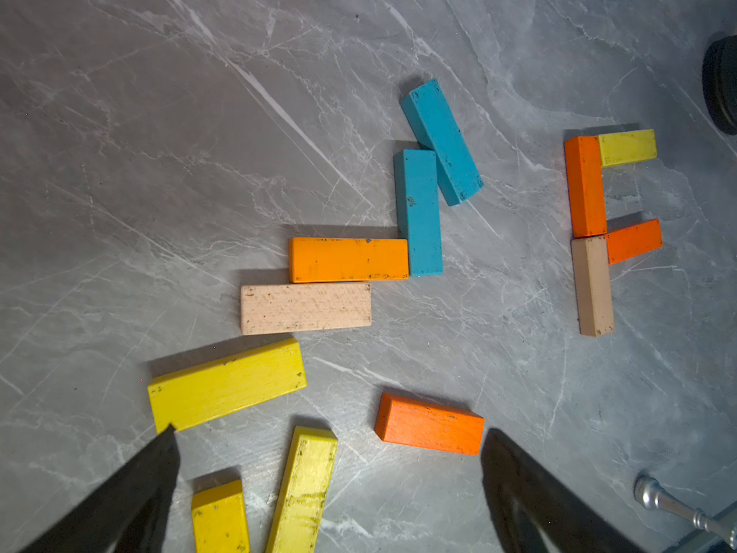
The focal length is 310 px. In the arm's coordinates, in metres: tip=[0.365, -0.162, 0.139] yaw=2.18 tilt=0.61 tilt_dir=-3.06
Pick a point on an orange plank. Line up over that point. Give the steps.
Orange plank: at (414, 423)
Spot straight below the gripper: (277, 367)
Offset right in the picture ≈ 0.101 m
Offset up in the picture ≈ -0.047 m
Picture right, in the arm's axes = (cos(yaw), sin(yaw)) = (cos(2.18), sin(2.18)) = (-0.572, 0.820)
Picture up, in the arm's axes = (-sin(yaw), cos(yaw)) = (-0.820, -0.572)
Move = offset right · picture right + offset up · picture up = 0.101 · (-0.572, 0.820) + (-0.047) · (-0.820, -0.572) = (-0.019, 0.110) m
Goal = tip + move = (0.365, -0.162) + (-0.019, 0.110) = (0.346, -0.052) m
Distance to move = √((-0.019)² + 0.110²) = 0.112 m
Lined up before moving (within 0.02 m)? 0.112 ≥ 0.02, so no
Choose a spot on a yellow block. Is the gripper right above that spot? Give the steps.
Yellow block: at (196, 394)
Spot straight below the gripper: (277, 367)
Offset right in the picture ≈ -0.046 m
Offset up in the picture ≈ -0.012 m
Picture right, in the arm's axes = (cos(yaw), sin(yaw)) = (cos(2.18), sin(2.18)) = (-0.572, 0.820)
Picture up, in the arm's axes = (-sin(yaw), cos(yaw)) = (-0.820, -0.572)
Move = offset right · picture right + offset up · picture up = -0.046 · (-0.572, 0.820) + (-0.012) · (-0.820, -0.572) = (0.036, -0.031) m
Goal = tip + move = (0.365, -0.162) + (0.036, -0.031) = (0.401, -0.193) m
Distance to move = √(0.036² + (-0.031)²) = 0.048 m
Lined up (within 0.02 m)? 0.048 ≥ 0.02, so no
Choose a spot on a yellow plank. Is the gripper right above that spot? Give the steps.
Yellow plank: at (218, 505)
Spot straight below the gripper: (277, 367)
Offset right in the picture ≈ -0.033 m
Offset up in the picture ≈ -0.074 m
Picture right, in the arm's axes = (cos(yaw), sin(yaw)) = (cos(2.18), sin(2.18)) = (-0.572, 0.820)
Picture up, in the arm's axes = (-sin(yaw), cos(yaw)) = (-0.820, -0.572)
Move = offset right · picture right + offset up · picture up = -0.033 · (-0.572, 0.820) + (-0.074) · (-0.820, -0.572) = (0.080, 0.015) m
Goal = tip + move = (0.365, -0.162) + (0.080, 0.015) = (0.445, -0.147) m
Distance to move = √(0.080² + 0.015²) = 0.081 m
Lined up (within 0.02 m)? 0.081 ≥ 0.02, so no
